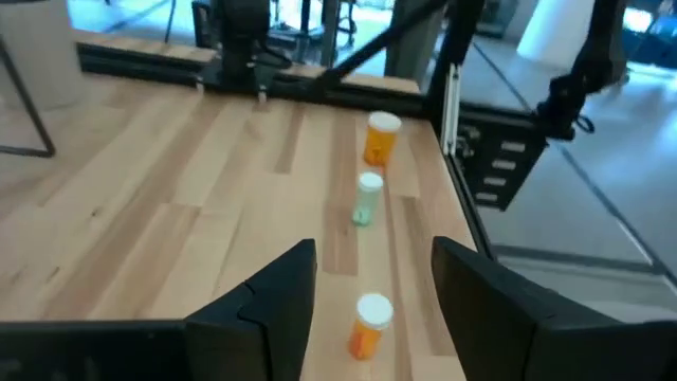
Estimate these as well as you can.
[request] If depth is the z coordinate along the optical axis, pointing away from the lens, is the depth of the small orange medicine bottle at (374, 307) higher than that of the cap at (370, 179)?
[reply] No
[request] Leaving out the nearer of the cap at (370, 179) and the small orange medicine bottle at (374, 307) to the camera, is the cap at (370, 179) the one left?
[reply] Yes
